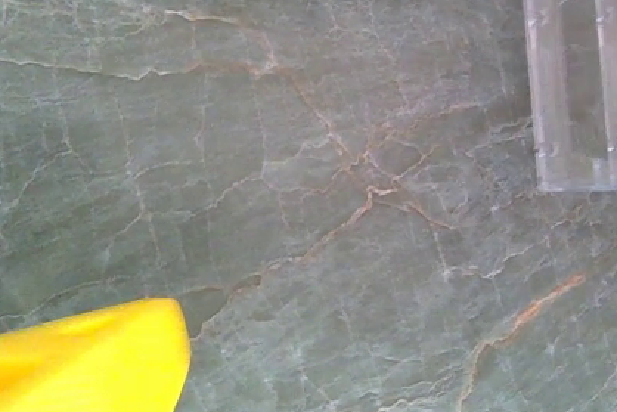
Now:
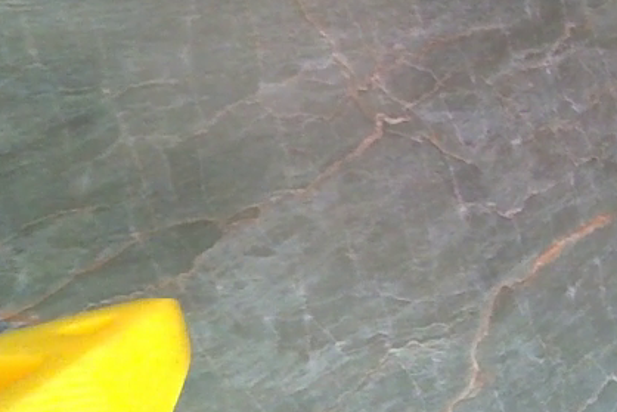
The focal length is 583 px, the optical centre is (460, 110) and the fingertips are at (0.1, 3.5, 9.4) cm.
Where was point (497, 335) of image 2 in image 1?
[481, 392]
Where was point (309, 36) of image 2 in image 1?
[307, 118]
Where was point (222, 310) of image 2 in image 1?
[225, 373]
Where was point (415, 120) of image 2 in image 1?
[402, 191]
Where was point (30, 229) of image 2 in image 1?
[56, 300]
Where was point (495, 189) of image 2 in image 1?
[476, 253]
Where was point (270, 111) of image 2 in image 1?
[272, 186]
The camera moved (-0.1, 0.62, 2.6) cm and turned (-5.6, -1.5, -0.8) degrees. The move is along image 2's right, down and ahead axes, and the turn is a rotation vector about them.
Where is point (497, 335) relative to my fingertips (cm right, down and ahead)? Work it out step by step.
Same point in image 1: (481, 392)
Lens distortion: small, but the parallax is too slight for a reliable depth
Estimated depth ≈ 25.6 cm
Right of the camera = (x - centre x) · depth / focal length = (497 - 460) · 25.6 / 583 = 1.6 cm
Down from the camera = (y - centre y) · depth / focal length = (335 - 110) · 25.6 / 583 = 9.9 cm
From the fingertips = (right, down, depth) - fingertips = (1.6, 9.9, 25.6) - (0.1, 3.5, 9.4) = (1.5, 6.4, 16.2) cm
Would the fingertips close on that exact spot? no
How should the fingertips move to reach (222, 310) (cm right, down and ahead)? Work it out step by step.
Same point in image 1: (225, 373)
Lens distortion: small
Without the rotation = (225, 373) rotated by (5.6, 1.5, 0.8) degrees = (248, 302)
Parallax in x = 248 - 222 = 26 px
Pixels from centre = 248 - 460 = -212 px
Depth = (focal length · move right - pixels from centre · move ahead) / parallax = (583 · (-0.1) - (-212) · 2.6) / 26 = (-58.3 - (-551.2)) / 26 = 492.9 / 26 = 19.0 cm
Right of the camera ≈ -7.9 cm
Down from the camera ≈ 6.6 cm
From the fingertips = (right, down, depth) - fingertips = (-7.9, 6.6, 19.0) - (0.1, 3.5, 9.4) = (-8.0, 3.1, 9.6) cm
Would the fingertips close on that exact spot? no
